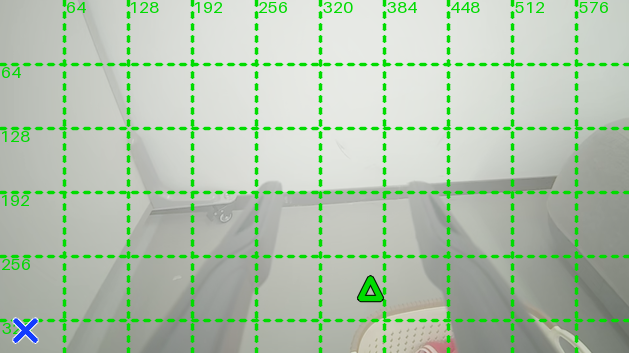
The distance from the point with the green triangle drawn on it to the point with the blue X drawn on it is 23 in.
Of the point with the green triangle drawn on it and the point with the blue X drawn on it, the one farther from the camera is the point with the green triangle drawn on it.
